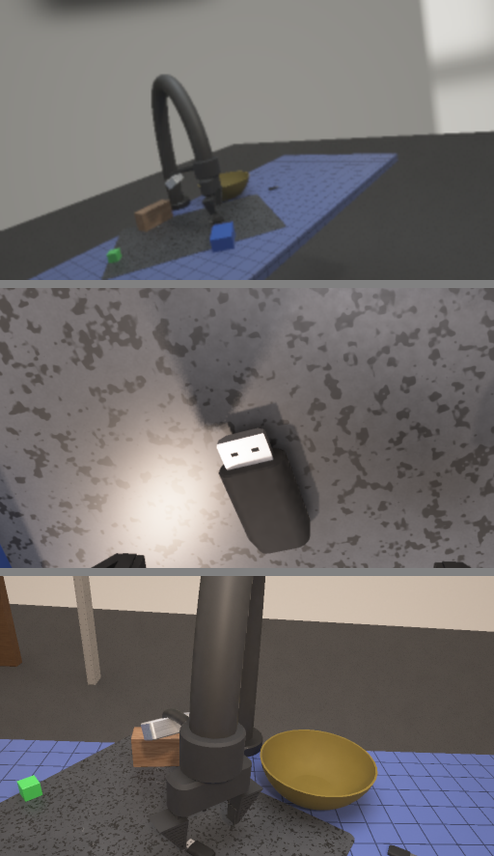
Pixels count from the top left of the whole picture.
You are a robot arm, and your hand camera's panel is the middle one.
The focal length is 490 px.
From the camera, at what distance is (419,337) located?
12.3 centimetres

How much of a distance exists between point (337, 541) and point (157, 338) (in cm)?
8.5

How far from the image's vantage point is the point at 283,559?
0.547 feet

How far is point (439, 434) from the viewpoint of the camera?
0.445 feet

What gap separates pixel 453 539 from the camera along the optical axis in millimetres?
153

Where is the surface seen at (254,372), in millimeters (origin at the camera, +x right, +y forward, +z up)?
(2, 134, 15)

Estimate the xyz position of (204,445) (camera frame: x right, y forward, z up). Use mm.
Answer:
(-13, 148, -5)

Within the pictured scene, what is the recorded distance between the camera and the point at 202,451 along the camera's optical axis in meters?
0.149

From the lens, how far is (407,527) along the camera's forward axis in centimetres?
15.3

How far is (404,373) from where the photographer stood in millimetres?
128

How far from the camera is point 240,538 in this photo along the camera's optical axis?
165 mm
